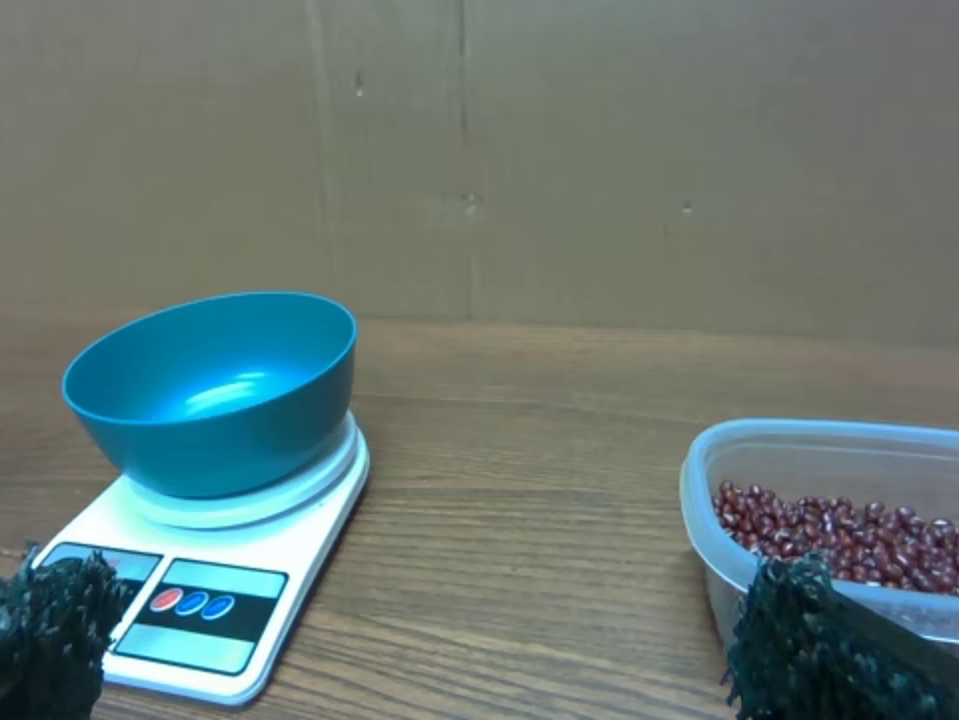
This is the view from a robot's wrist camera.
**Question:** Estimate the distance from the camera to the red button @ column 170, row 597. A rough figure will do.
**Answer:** Roughly 318 mm from the viewpoint.

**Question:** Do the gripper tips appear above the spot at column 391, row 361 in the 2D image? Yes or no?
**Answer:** No.

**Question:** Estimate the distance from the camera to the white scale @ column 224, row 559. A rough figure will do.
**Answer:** Roughly 336 mm from the viewpoint.

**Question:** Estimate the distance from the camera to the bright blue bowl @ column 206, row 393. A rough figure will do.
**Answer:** Roughly 450 mm from the viewpoint.

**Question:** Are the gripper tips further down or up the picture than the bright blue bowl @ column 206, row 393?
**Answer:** In the picture, the gripper tips appear further down.

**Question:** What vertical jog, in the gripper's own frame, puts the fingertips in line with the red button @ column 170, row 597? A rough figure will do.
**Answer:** Roughly 169 mm down.

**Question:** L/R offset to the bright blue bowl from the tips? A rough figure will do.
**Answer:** Estimate: 160 mm left.

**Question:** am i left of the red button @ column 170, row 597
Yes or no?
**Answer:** no

